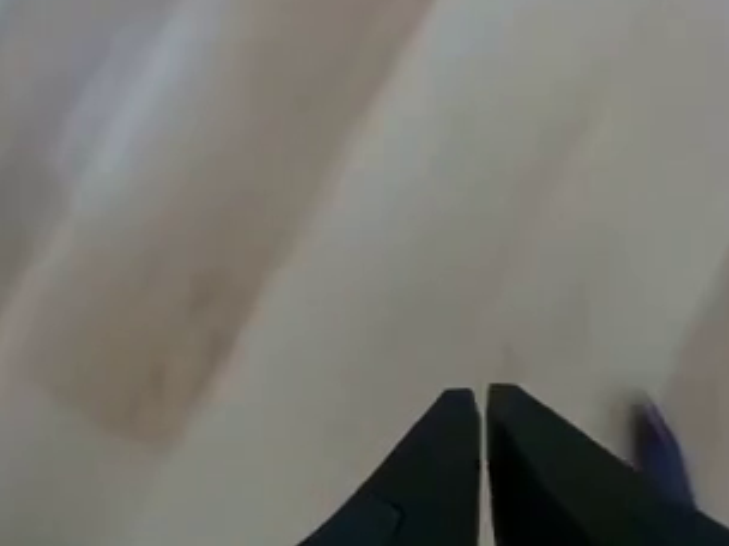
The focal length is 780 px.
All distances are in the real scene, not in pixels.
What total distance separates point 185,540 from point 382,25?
0.12 meters

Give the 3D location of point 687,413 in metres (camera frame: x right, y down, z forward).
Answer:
(0.077, 0.033, 0.180)

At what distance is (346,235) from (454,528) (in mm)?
106

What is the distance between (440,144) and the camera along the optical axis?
16.8cm

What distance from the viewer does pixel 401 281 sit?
0.17 meters

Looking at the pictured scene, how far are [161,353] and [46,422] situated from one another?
0.03 m

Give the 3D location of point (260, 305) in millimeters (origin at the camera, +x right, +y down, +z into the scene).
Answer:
(-22, 7, 165)

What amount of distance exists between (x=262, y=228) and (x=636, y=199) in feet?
0.28

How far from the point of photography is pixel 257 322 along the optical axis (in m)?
0.17

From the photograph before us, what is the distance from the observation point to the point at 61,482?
163 mm

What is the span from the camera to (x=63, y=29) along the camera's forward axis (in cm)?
15.7

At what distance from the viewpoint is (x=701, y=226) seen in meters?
0.18

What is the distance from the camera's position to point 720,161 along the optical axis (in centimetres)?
17.6

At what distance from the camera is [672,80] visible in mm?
173

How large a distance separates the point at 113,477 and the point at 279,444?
0.04 meters

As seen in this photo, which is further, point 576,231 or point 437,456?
point 576,231

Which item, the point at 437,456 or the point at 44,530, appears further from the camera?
the point at 44,530

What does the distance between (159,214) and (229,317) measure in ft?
0.08

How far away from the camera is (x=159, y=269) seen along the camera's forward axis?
0.532 feet

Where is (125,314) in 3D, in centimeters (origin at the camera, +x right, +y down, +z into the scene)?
(-4.9, 0.9, 16.2)
